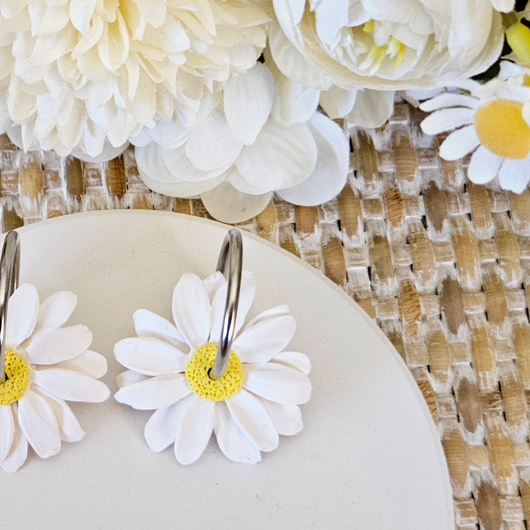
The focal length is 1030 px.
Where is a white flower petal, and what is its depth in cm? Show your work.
Pixel: (323, 166)
Opposite edges: (309, 206), (336, 123)
Size in pixels = √((336 - 309)² + (206 - 123)²) = 87 px
True size ≈ 1.8 cm
Depth = focal length × true size / size in pixels = 1030 × 1.8 / 87 = 21.3 cm
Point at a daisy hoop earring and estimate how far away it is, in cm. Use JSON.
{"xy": [4, 369], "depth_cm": 19.5}
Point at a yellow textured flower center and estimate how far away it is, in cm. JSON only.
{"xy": [4, 387], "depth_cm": 19.7}
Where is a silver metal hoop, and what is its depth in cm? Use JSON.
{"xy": [4, 299], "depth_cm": 18.7}
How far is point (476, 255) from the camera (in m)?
0.230
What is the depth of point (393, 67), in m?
0.183
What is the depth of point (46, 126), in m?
0.193
